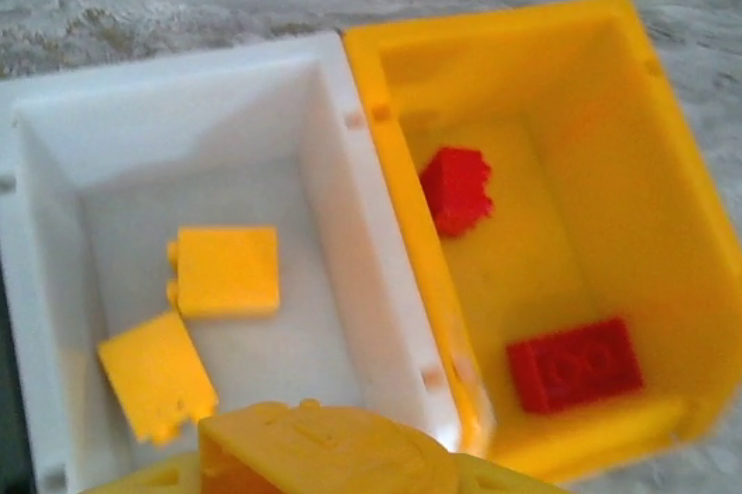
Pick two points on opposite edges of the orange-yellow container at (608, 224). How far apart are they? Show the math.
Physical size: about 18.2 cm
Opposite edges: (501, 11), (643, 453)
Size in pixels = sqrt((643 - 501)^2 + (453 - 11)^2) = 464 px
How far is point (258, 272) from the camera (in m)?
0.216
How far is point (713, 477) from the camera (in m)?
0.256
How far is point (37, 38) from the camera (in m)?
0.262
